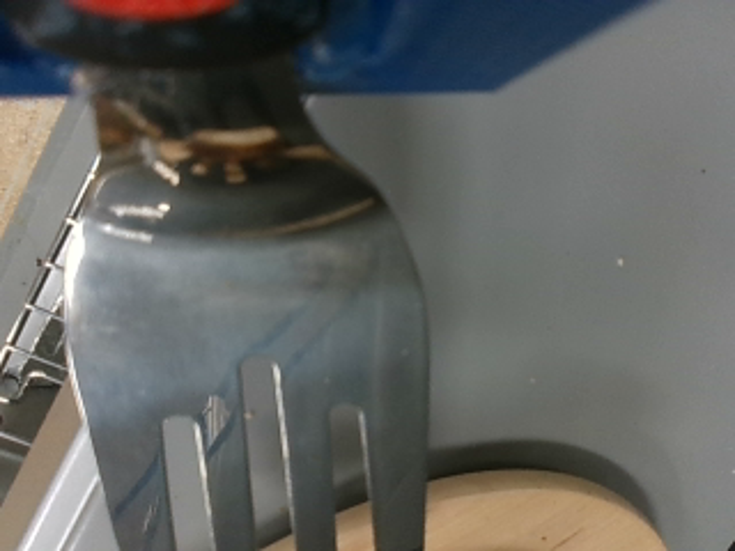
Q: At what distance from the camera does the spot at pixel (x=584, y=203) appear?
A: approx. 0.164 metres
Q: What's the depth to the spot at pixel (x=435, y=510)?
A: approx. 0.161 metres
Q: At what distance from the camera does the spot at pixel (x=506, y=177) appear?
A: approx. 0.158 metres
